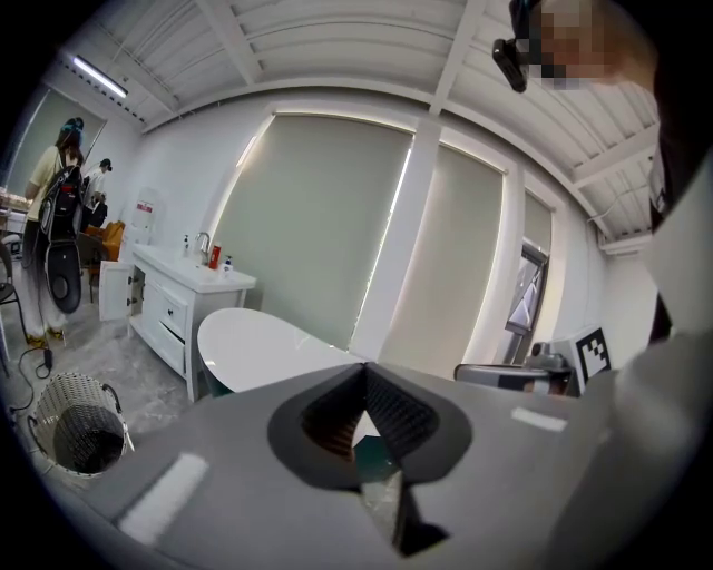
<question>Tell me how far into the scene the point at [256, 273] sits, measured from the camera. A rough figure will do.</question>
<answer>1.28 m.</answer>
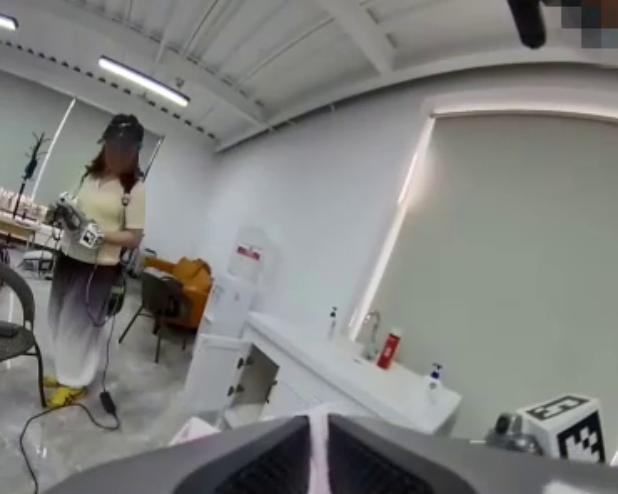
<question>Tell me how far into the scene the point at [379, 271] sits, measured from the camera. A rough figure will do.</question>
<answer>1.57 m.</answer>
